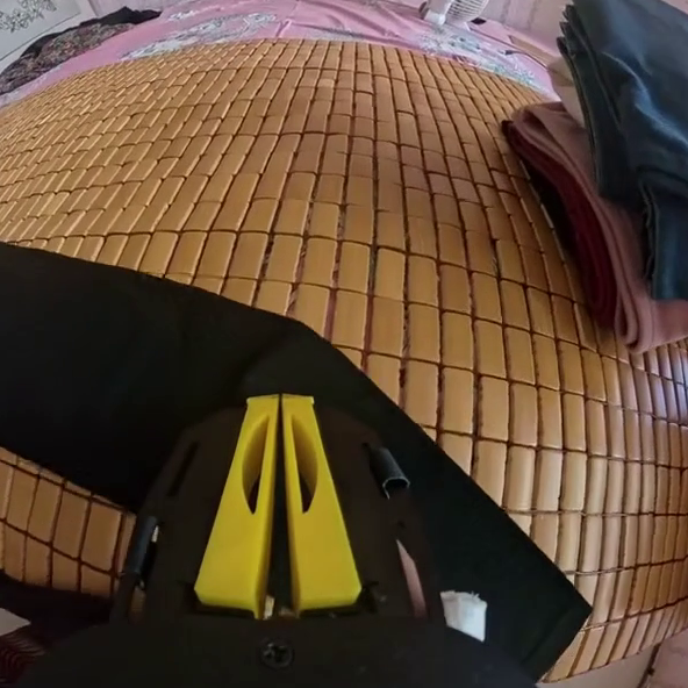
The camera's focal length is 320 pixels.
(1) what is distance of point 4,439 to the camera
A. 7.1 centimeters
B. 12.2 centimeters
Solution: B.
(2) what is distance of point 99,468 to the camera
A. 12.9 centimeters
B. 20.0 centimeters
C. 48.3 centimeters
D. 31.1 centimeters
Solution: A.
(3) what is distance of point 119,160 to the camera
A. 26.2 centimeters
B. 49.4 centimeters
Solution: A.
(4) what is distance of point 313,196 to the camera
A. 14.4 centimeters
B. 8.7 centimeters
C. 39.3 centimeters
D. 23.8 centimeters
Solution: D.
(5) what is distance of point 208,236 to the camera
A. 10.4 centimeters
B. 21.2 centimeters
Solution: B.
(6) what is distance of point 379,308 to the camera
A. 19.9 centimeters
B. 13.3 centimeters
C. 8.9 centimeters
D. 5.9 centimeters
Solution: A.
